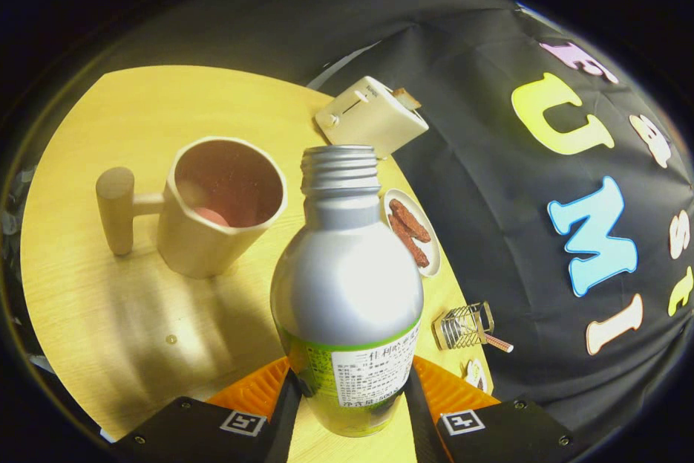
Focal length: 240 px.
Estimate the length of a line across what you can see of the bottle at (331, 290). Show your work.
Real size ≈ 5.4 cm
Endpoints: (271, 290), (422, 290)
Apparent size = 422 - 271 = 151 px
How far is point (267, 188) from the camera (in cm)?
16.3
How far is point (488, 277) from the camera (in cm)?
64.7
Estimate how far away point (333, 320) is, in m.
0.073
